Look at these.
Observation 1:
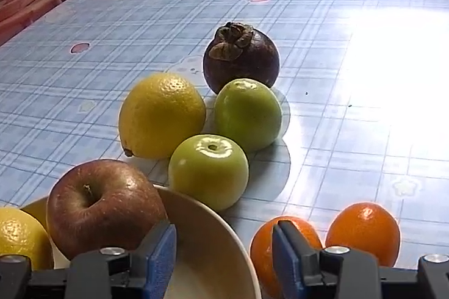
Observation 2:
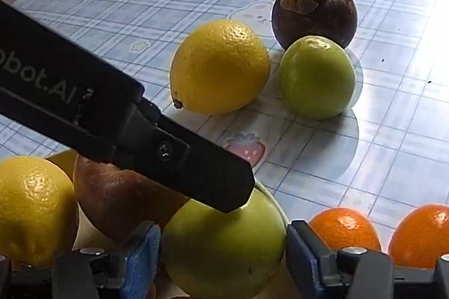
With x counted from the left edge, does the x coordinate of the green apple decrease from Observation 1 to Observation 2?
No.
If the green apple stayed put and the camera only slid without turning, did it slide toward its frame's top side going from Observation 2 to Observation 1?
Yes.
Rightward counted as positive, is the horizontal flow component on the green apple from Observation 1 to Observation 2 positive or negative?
Positive.
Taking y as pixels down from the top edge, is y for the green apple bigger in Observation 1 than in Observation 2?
Yes.
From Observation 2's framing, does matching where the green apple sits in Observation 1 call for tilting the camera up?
Yes.
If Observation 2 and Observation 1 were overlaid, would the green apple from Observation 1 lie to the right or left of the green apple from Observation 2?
Left.
